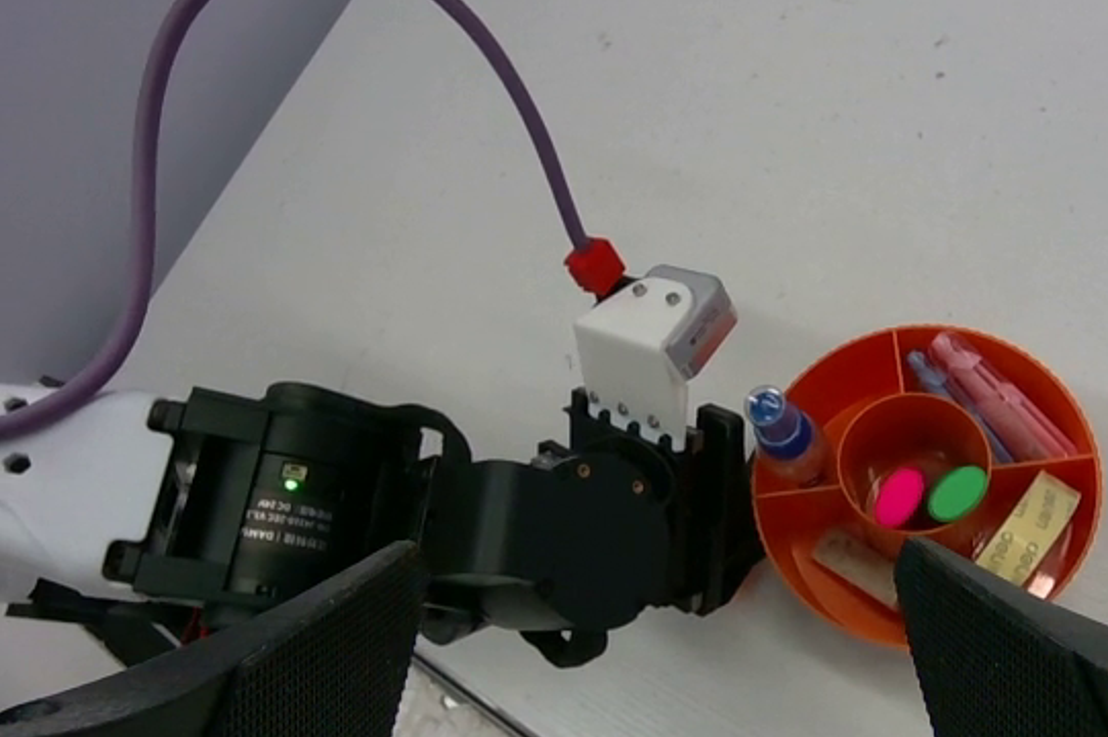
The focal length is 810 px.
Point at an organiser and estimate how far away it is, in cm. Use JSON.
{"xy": [881, 437], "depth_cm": 36.4}
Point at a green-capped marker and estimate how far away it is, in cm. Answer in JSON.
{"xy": [963, 488], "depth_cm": 31.6}
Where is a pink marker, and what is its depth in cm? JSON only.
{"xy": [900, 496], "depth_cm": 32.1}
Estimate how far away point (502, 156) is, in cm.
63.1
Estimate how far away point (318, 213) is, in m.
0.680
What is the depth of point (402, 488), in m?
0.279
